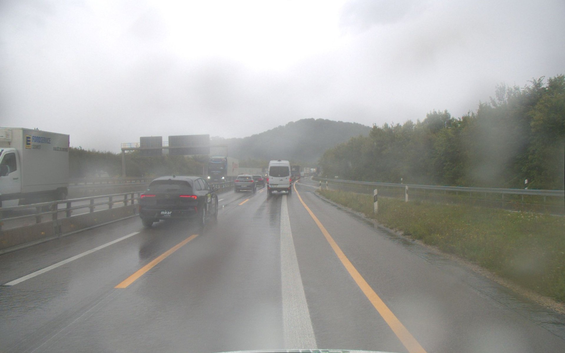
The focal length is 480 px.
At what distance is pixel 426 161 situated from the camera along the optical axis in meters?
49.1

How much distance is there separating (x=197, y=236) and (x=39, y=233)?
3503 mm

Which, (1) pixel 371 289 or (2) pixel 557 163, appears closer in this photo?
(1) pixel 371 289

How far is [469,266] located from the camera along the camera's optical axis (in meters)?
8.25

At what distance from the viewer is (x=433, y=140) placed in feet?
167

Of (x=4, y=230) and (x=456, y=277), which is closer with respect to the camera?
(x=456, y=277)

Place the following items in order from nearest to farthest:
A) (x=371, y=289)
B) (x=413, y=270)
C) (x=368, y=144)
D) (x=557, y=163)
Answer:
(x=371, y=289) < (x=413, y=270) < (x=557, y=163) < (x=368, y=144)

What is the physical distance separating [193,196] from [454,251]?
667cm

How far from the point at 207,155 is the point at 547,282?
8.68 m

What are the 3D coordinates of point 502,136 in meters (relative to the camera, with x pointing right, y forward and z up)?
(16.79, 37.09, 2.77)

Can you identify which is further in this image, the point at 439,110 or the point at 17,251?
the point at 439,110

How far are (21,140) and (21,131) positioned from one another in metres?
0.53

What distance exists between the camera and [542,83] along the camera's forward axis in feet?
120

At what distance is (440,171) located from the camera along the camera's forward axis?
156 ft

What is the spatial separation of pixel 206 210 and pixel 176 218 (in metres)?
1.32

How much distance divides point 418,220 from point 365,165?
2473 inches

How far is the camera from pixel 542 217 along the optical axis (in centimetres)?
1578

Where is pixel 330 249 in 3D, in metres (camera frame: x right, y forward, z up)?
(0.89, 9.73, -1.47)

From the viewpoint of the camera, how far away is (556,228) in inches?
531

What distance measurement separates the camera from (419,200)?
2517 cm

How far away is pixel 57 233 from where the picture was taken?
36.8 feet

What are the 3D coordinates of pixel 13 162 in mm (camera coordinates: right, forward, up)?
(-10042, 17411, 380)

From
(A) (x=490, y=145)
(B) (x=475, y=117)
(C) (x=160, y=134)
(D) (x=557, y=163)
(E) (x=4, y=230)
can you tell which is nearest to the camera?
(E) (x=4, y=230)
